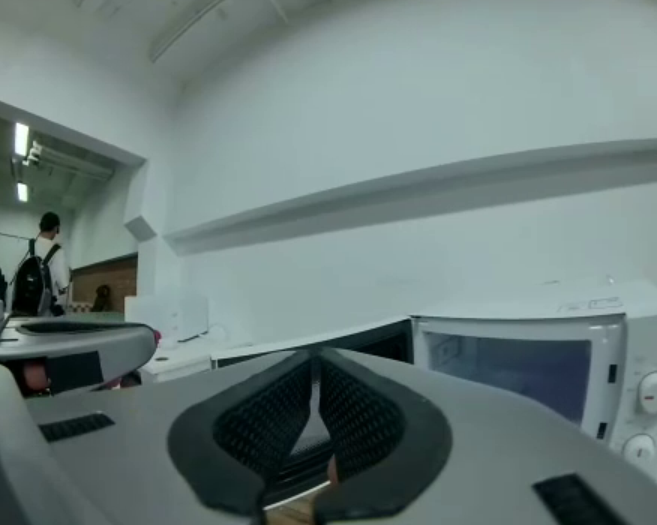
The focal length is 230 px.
Range to the point at <185, 207>? Round it.

1.4 metres

Out of the point at <203, 204> and the point at <254, 180>, which is closer in?

the point at <254, 180>

The point at <138, 320> closer than the point at <164, 171>? Yes or no?

yes

Which has the lower depth value, the point at <359, 342> or the point at <245, 255>?

the point at <359, 342>

Between the point at <254, 180> and the point at <164, 171>, what's the distance? Round it.

1.1 metres

